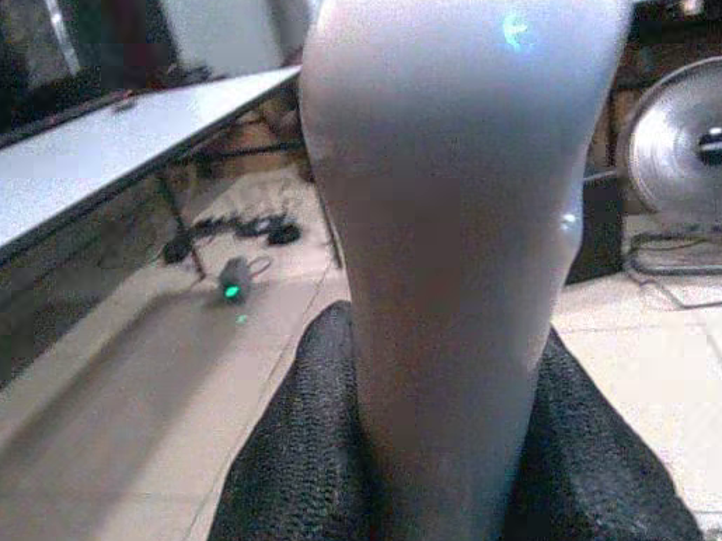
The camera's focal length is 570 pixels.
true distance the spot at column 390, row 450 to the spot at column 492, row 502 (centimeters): 1.4
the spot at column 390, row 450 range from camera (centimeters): 6.1
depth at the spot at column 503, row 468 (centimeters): 6.1
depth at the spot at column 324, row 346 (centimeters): 7.1
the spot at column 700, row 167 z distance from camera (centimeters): 134.0
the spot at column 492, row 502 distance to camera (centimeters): 6.3
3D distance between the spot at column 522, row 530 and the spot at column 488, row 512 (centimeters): 0.4
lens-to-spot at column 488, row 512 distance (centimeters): 6.4
